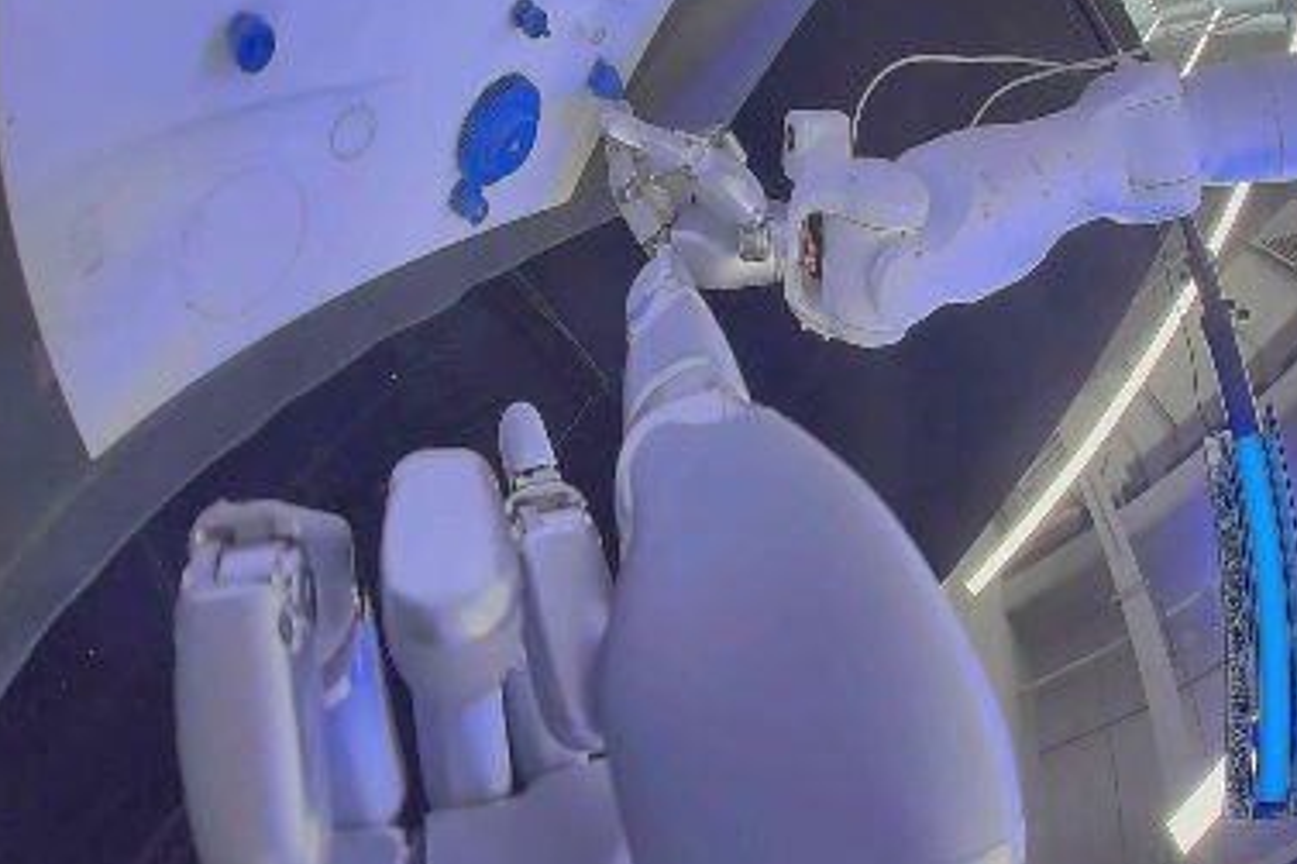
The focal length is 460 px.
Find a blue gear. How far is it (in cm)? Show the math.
Position in the image: (500, 132)
Edge pixels: (467, 176), (531, 87)
Size in pixels = √((531 − 467)² + (176 − 87)²) = 110 px
Actual size ≈ 5.6 cm
Depth = focal length × actual size ÷ size in pixels = 460 × 5.6 ÷ 110 = 23.4 cm
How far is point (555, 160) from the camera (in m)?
0.34
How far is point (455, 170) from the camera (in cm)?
24.2
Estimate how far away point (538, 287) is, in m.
0.80
